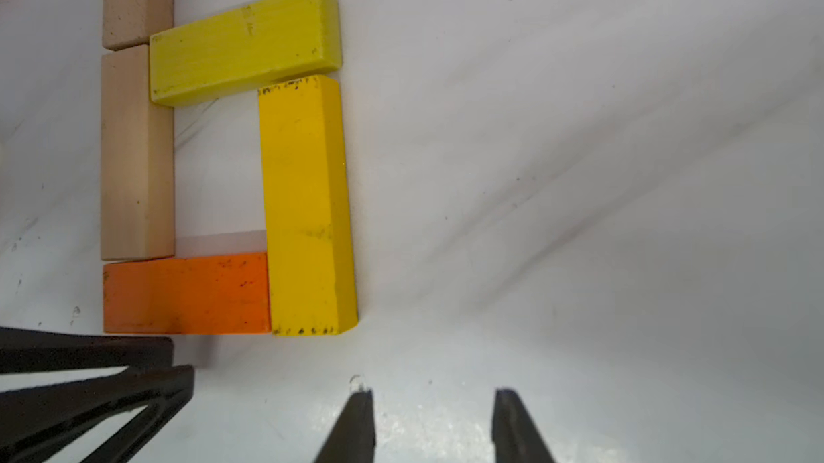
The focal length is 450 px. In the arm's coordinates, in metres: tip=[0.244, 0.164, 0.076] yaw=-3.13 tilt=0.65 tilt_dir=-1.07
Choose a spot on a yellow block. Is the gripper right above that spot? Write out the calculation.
Yellow block: at (303, 143)
Spot straight below the gripper: (494, 341)
Offset right in the image: about -0.071 m
Offset up in the image: about 0.066 m
Image right, in the arm's axes = (cos(yaw), sin(yaw)) = (cos(-3.13), sin(-3.13)) = (-1.000, -0.012)
Image up, in the arm's axes = (-sin(yaw), cos(yaw)) = (0.012, -1.000)
Move = offset right * image right + offset up * image up = -0.071 * (-1.000, -0.012) + 0.066 * (0.012, -1.000) = (0.072, -0.065) m
Target = tip + move = (0.244, 0.164) + (0.072, -0.065) = (0.316, 0.099) m
Length of the move = sqrt(0.072^2 + (-0.065)^2) = 0.097 m
Lined up (within 0.02 m)? 0.097 >= 0.02, so no
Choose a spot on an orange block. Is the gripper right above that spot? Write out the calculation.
Orange block: at (209, 293)
Spot straight below the gripper: (494, 341)
Offset right in the image: about -0.114 m
Offset up in the image: about 0.009 m
Image right, in the arm's axes = (cos(yaw), sin(yaw)) = (cos(-3.13), sin(-3.13)) = (-1.000, -0.012)
Image up, in the arm's axes = (-sin(yaw), cos(yaw)) = (0.012, -1.000)
Move = offset right * image right + offset up * image up = -0.114 * (-1.000, -0.012) + 0.009 * (0.012, -1.000) = (0.114, -0.008) m
Target = tip + move = (0.244, 0.164) + (0.114, -0.008) = (0.358, 0.156) m
Length of the move = sqrt(0.114^2 + (-0.008)^2) = 0.114 m
Lined up (within 0.02 m)? 0.114 >= 0.02, so no
